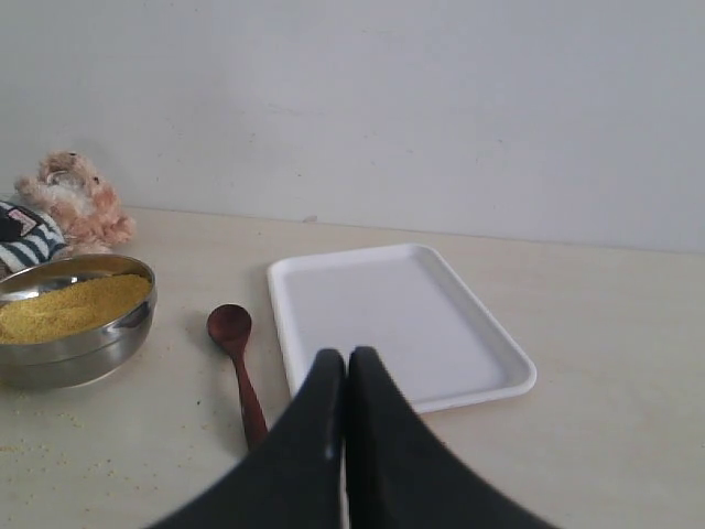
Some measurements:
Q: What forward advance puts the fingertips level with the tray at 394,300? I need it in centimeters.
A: ~40.1 cm.
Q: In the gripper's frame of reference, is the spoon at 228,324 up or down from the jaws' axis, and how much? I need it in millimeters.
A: Down 175 mm.
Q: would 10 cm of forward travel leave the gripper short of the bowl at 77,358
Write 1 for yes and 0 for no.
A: 1
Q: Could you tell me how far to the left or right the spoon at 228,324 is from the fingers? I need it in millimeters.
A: Left 108 mm.
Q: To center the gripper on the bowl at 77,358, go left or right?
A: Left.
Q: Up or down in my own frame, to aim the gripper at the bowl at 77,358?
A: Down.
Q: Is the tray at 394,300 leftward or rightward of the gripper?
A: Right.
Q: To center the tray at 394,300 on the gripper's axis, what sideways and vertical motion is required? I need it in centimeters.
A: Right 5.1 cm, down 18.0 cm.
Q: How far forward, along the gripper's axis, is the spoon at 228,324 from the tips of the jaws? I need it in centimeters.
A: ~34.3 cm.
